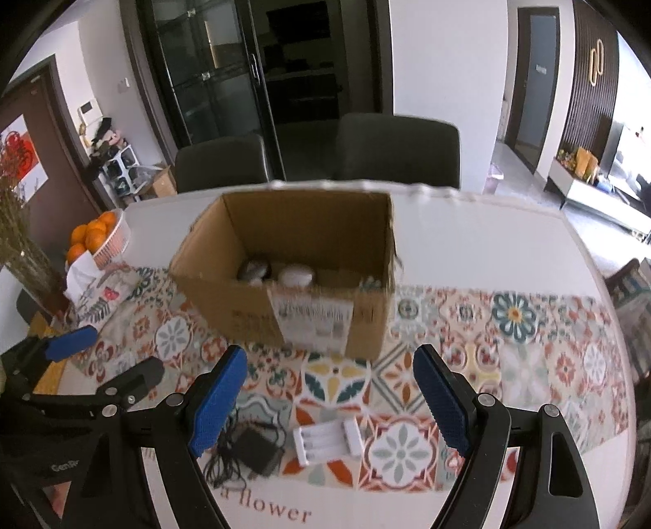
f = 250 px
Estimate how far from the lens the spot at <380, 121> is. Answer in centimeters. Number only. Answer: 64.2
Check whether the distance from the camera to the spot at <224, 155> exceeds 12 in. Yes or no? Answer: yes
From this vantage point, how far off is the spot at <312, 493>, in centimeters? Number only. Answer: 19.9
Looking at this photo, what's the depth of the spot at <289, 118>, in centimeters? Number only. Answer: 295.9
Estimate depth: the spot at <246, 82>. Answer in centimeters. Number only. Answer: 118.9
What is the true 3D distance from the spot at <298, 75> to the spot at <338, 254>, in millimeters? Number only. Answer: 3173
